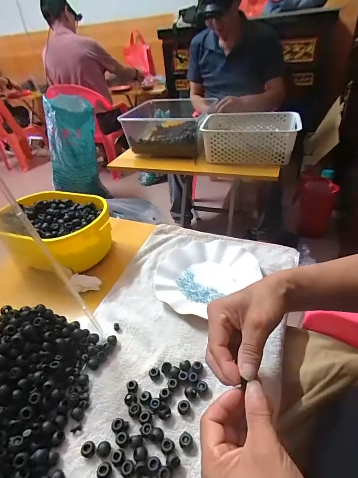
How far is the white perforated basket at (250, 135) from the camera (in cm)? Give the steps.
Edges: (199, 128), (301, 128)
Real size ≈ 35.3 cm
Apparent size = 301 - 199 = 102 px
Focal length ≈ 280 px
Depth = focal length * real size / apparent size = 280 * 35.3 / 102 = 96.9 cm
